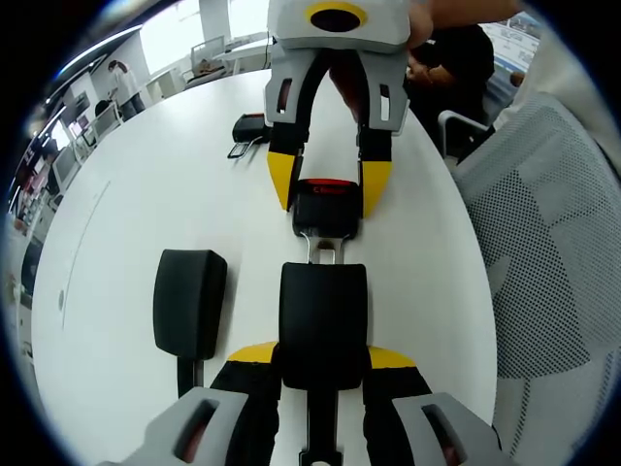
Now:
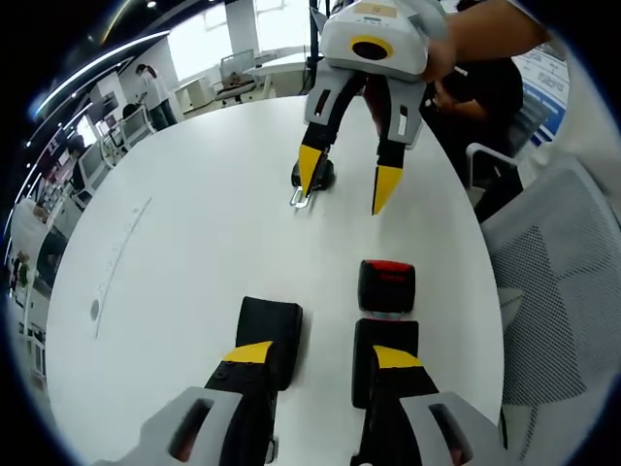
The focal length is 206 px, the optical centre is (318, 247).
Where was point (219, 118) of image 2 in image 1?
[181, 99]
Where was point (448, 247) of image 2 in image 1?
[412, 190]
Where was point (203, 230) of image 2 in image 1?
[149, 198]
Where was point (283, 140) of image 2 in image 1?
[236, 107]
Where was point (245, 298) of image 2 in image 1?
[169, 251]
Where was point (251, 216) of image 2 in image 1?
[193, 176]
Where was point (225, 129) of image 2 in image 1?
[184, 107]
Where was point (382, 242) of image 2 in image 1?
hidden
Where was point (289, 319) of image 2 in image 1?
[208, 269]
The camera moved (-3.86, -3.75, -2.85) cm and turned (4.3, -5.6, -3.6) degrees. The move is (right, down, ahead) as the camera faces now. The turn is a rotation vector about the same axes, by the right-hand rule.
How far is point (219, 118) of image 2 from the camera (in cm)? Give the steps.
Same point in image 1: (181, 99)
Lens distortion: too large to triangulate
Depth by eye ≈ 48.1 cm
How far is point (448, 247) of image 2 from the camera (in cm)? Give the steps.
Same point in image 1: (412, 190)
Lens distortion: too large to triangulate
Depth by eye ≈ 21.2 cm
